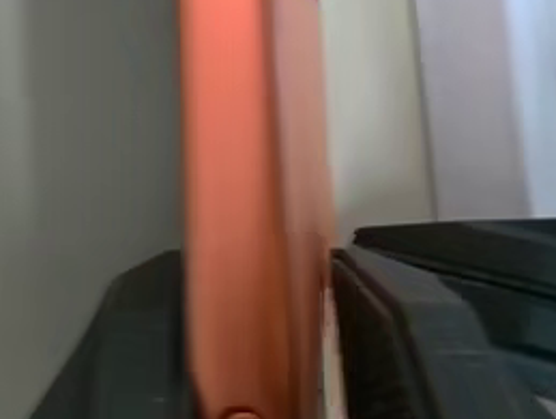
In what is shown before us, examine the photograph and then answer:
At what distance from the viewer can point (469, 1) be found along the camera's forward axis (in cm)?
19.2

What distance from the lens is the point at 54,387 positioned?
0.223 ft

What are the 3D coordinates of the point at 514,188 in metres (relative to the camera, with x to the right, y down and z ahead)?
(0.050, -0.005, 0.188)

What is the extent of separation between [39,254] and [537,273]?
0.261 ft

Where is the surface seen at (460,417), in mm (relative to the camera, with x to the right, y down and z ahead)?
(13, 16, 65)

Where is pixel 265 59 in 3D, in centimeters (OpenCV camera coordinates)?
(-0.1, -1.3, 7.3)

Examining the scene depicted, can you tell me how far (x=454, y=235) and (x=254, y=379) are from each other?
3.12 inches

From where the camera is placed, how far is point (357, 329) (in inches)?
3.32

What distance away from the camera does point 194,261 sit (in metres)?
0.070

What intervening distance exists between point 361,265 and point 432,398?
25 millimetres

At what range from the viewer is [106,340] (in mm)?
72

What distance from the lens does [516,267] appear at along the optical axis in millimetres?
141

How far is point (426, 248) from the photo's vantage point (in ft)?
0.466

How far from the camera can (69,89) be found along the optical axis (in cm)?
11.2

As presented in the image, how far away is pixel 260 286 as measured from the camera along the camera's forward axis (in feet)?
0.230

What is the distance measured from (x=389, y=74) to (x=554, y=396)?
0.073 m

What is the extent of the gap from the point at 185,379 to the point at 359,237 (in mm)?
79
